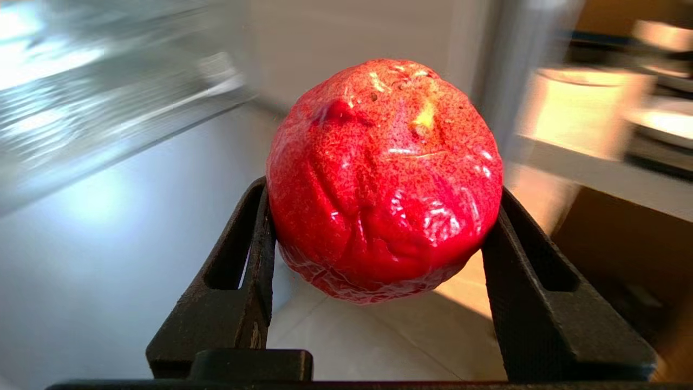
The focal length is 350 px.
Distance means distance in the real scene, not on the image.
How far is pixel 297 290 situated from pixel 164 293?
21.02 inches

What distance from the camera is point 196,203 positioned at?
77.7cm

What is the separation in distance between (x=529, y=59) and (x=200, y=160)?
64.0cm

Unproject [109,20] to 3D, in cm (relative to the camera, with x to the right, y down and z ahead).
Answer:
(-35.8, -26.2, 53.2)

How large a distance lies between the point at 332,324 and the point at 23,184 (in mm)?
886

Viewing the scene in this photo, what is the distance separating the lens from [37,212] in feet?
1.804

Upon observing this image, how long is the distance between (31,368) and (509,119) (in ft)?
2.852

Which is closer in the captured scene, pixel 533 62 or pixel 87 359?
pixel 533 62

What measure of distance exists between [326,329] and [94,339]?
643 millimetres

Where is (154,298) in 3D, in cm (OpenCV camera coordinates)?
(-42.6, 23.2, 78.0)

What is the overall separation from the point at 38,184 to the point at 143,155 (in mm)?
157

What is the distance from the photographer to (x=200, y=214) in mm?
795

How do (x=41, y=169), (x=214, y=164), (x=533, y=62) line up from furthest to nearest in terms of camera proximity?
(x=214, y=164) > (x=41, y=169) > (x=533, y=62)

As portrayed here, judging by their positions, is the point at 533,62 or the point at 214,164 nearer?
the point at 533,62

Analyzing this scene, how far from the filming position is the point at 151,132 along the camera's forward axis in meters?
0.644

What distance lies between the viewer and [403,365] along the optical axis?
1.052 meters

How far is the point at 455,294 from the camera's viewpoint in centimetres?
121.8

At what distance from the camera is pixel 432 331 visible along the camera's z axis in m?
1.124

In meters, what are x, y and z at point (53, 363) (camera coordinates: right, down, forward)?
(-0.548, 0.320, 0.659)

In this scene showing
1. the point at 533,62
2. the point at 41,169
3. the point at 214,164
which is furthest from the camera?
the point at 214,164

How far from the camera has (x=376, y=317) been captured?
3.837ft

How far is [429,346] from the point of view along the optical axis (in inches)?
42.78
